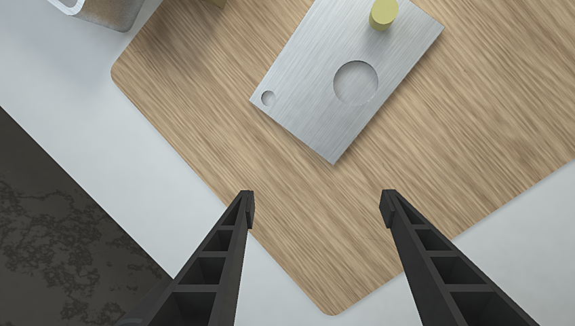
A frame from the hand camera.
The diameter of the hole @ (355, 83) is 3.6 cm.
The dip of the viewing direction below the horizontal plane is 75 deg.
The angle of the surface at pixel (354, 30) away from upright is 90 deg.
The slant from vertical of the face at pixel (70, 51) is 90 deg.
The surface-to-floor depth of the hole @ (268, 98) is 0.4 cm.
